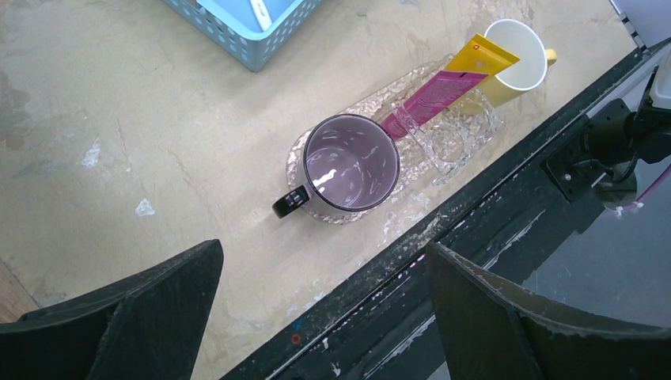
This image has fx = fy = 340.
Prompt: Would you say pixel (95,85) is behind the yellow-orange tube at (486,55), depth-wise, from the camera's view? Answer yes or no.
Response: Yes.

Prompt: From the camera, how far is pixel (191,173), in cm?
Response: Approx. 35.1cm.

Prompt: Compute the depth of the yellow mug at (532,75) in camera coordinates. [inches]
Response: Approx. 14.5in.

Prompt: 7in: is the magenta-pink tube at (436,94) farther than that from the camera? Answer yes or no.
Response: Yes.

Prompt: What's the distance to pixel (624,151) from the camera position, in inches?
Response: Approx. 17.3in.

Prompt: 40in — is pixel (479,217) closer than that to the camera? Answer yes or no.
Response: Yes.

